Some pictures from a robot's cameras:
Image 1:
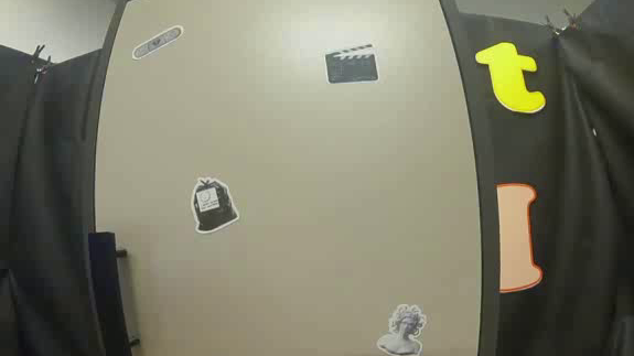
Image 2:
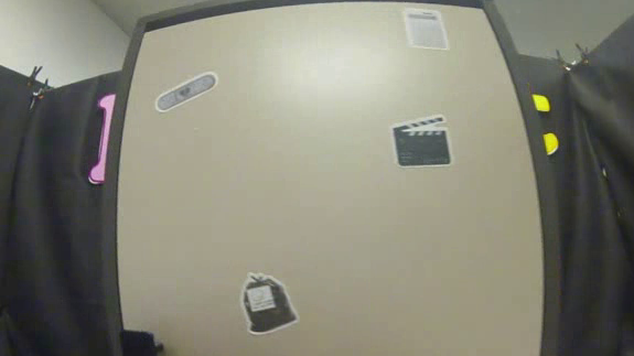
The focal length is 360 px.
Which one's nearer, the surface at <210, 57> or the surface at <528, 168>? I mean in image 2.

surface at <528, 168>

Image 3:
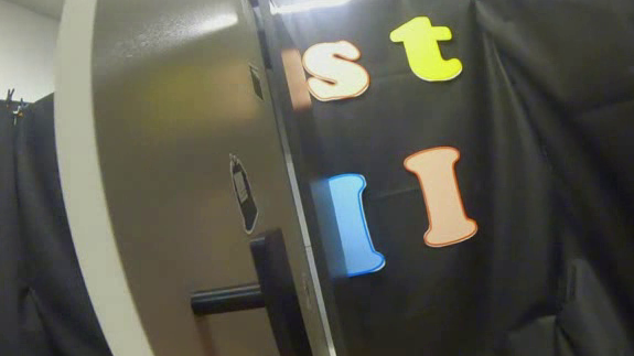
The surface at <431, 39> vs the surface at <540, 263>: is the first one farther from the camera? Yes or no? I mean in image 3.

Yes

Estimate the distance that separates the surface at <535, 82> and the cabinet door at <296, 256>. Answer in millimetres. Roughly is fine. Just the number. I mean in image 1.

800

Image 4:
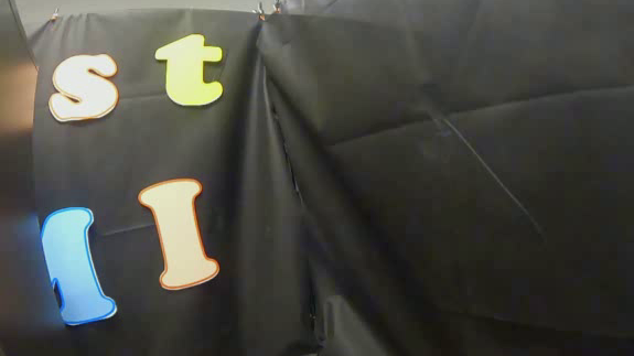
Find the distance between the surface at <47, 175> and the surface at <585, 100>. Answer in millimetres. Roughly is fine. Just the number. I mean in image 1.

1156

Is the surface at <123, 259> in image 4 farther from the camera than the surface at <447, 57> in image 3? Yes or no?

No

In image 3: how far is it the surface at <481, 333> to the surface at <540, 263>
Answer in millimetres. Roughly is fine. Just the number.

287

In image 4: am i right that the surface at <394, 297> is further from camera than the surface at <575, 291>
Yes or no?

Yes

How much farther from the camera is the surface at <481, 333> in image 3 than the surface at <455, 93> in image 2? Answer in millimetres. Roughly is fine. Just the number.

622

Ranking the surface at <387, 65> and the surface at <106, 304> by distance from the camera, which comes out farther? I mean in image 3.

surface at <387, 65>

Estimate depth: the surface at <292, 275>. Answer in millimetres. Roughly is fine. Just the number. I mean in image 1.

202

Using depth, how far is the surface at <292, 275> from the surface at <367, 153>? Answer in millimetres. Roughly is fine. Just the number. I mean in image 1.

95

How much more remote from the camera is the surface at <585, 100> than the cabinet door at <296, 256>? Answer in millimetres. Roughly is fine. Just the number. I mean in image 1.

339

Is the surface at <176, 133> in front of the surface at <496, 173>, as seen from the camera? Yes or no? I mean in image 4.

No

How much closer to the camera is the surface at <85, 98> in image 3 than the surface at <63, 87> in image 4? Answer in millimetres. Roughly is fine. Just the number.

594

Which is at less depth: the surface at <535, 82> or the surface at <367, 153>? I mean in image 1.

surface at <367, 153>

